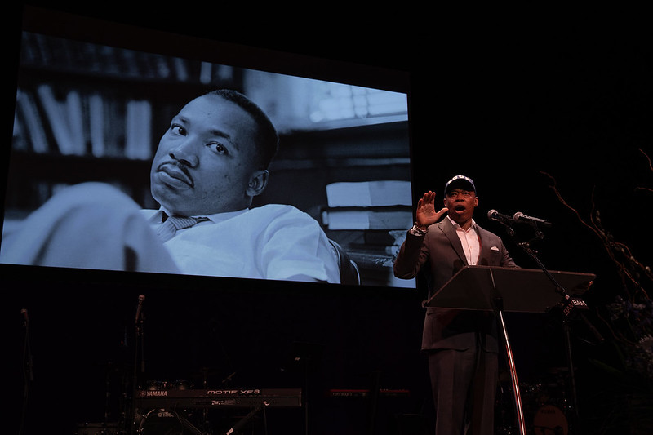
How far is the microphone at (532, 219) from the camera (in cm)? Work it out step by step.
Edges: (512, 216), (551, 224)
Actual size across the line of sight ≈ 18.1 cm
Apparent size = √((551 − 512)² + (224 − 216)²) = 40 px
Focal length ≈ 630 px
Depth = focal length × actual size / apparent size = 630 × 18.1 / 40 = 285.1 cm
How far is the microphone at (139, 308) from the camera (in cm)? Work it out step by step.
Edges: (141, 294), (138, 325)
Actual size across the line of sight ≈ 24.0 cm
Apparent size = √((141 − 138)² + (325 − 294)²) = 31 px
Depth = focal length × actual size / apparent size = 630 × 24.0 / 31 = 487.7 cm
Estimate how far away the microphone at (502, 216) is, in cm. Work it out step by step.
Edges: (487, 212), (513, 222)
Actual size across the line of sight ≈ 12.4 cm
Apparent size = √((513 − 487)² + (222 − 212)²) = 28 px
Depth = focal length × actual size / apparent size = 630 × 12.4 / 28 = 279.0 cm
